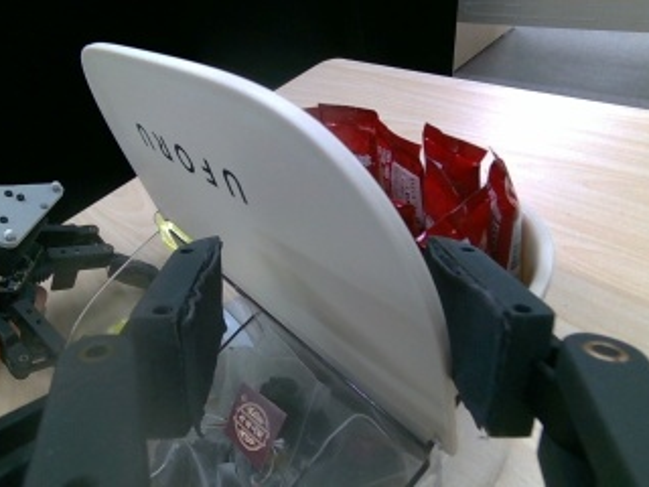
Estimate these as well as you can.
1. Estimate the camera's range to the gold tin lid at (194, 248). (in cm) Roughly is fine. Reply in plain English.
I can't spot any gold tin lid.
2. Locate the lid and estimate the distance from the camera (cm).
(282, 191), 8 centimetres
